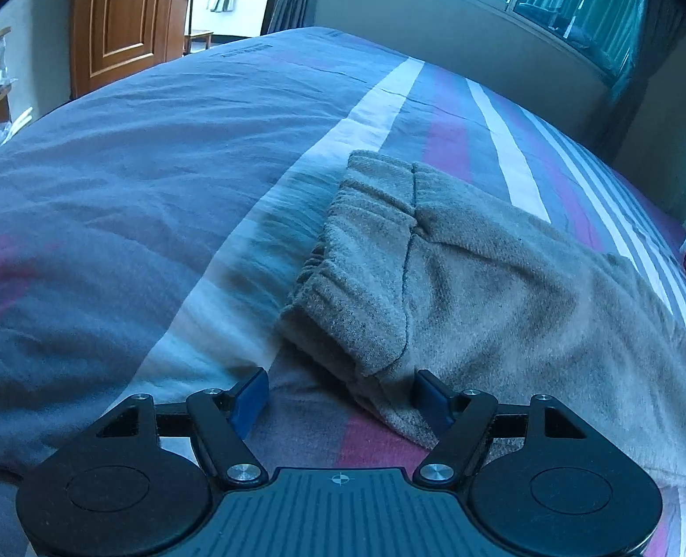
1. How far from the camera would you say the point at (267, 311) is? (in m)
The camera is 0.148 meters from the point at (267, 311).
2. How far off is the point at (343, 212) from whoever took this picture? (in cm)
Approximately 16.3 centimeters.
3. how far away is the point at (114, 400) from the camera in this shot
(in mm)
101 millimeters or so.
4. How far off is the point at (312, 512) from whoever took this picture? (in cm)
Roughly 4.6 centimeters.
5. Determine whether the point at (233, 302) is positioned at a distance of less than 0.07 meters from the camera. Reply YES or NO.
NO.
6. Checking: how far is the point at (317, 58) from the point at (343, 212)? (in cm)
About 48.9 centimeters.
